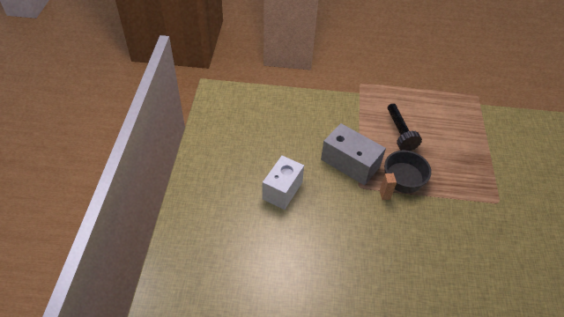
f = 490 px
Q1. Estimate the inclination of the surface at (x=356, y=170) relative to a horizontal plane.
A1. 90 deg.

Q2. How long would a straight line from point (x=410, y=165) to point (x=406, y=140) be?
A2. 5.1 cm.

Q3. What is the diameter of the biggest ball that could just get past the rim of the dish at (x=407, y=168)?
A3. 8.1 cm.

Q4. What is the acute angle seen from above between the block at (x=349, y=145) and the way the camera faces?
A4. 55 deg.

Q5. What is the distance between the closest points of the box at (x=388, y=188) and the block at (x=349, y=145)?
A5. 2.9 cm.

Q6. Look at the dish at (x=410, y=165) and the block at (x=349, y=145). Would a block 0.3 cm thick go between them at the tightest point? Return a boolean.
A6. True

